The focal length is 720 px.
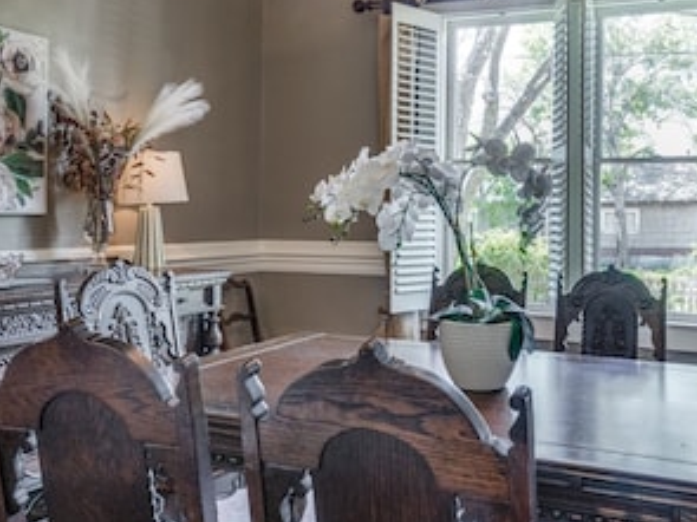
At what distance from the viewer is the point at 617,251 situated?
11.8 feet

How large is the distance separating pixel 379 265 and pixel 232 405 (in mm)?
2553

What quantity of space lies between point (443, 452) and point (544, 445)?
58 cm

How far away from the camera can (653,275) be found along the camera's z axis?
11.6ft

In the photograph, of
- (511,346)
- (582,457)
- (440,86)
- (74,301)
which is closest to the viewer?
(582,457)

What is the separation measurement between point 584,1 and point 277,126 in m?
2.00

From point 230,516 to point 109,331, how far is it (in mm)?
1327

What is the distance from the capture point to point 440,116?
409 centimetres

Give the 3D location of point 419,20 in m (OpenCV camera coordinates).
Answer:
(0.41, -1.36, 3.99)

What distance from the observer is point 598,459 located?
1321 millimetres

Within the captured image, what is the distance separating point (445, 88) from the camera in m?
4.09

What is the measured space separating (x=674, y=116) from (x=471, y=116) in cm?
114

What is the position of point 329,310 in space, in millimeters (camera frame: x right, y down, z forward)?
(-85, 292, 4428)

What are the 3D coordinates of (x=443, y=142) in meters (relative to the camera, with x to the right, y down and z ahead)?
(0.56, -0.69, 4.12)

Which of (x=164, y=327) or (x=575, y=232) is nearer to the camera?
(x=164, y=327)

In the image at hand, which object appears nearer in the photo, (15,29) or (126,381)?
(126,381)

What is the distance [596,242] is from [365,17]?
189cm

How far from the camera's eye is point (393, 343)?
2.55 meters

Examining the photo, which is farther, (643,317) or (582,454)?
(643,317)

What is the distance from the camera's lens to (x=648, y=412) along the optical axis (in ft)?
5.30

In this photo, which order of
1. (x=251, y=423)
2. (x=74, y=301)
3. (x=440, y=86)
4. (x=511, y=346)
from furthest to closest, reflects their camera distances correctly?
(x=440, y=86), (x=74, y=301), (x=511, y=346), (x=251, y=423)

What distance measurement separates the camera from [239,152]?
444cm

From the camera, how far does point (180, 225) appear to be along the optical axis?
408 cm
